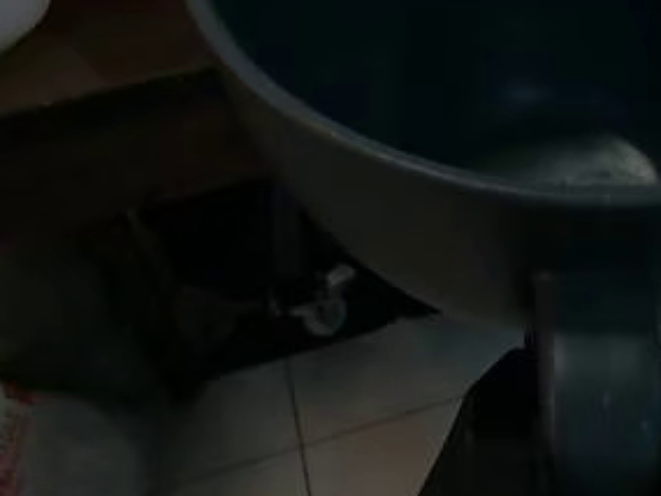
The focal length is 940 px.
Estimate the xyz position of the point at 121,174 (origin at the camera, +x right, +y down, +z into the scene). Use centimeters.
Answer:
(-9.8, -3.4, 46.9)

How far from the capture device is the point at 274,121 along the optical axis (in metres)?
0.092

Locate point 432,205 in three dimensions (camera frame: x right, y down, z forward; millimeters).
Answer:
(9, -4, 85)

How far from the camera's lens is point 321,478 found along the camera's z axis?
109.1 centimetres

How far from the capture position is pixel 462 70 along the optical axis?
0.157 metres

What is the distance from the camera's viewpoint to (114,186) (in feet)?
1.551

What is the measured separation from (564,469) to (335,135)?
3.6cm

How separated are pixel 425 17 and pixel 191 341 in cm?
118.0

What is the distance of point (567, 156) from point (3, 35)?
40.6 cm

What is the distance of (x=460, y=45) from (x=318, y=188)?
0.072 metres

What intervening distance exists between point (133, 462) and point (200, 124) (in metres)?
0.755

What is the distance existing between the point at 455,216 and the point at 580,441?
23 mm

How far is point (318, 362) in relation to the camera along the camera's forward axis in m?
1.261

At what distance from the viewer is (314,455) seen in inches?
44.31

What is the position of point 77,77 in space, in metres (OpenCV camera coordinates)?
(-0.115, -0.079, 0.460)

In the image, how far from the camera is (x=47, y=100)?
1.452 ft

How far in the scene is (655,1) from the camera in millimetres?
146

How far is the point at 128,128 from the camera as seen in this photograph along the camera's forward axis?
453mm
